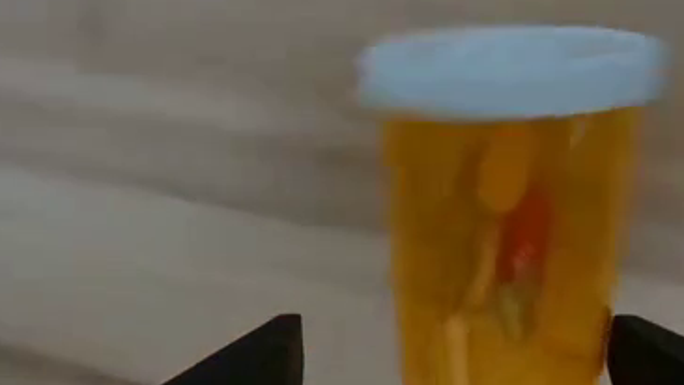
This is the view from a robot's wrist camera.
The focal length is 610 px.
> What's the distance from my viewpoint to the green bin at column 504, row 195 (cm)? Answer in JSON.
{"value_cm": null}
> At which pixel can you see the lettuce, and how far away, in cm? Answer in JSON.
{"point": null, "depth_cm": null}
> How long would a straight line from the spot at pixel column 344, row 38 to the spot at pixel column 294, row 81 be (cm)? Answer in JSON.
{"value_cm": 1.3}
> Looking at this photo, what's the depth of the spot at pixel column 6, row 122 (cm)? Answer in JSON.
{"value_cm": 14.1}
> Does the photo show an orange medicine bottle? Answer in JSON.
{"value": true}
